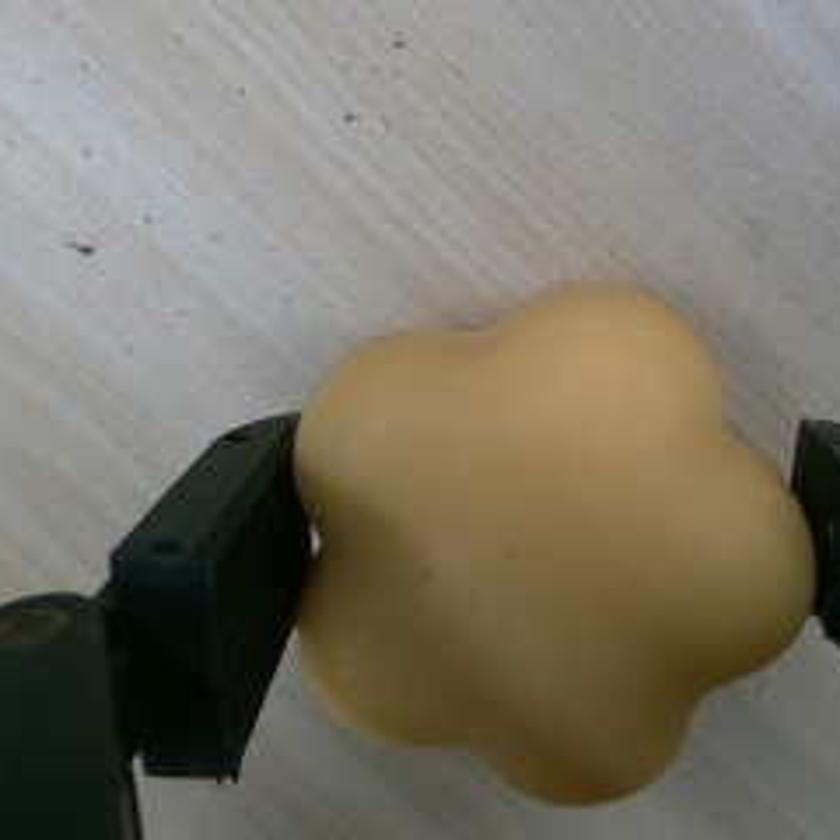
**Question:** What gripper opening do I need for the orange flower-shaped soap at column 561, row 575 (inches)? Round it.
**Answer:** 2

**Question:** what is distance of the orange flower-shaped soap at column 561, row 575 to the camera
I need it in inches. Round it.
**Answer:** 3

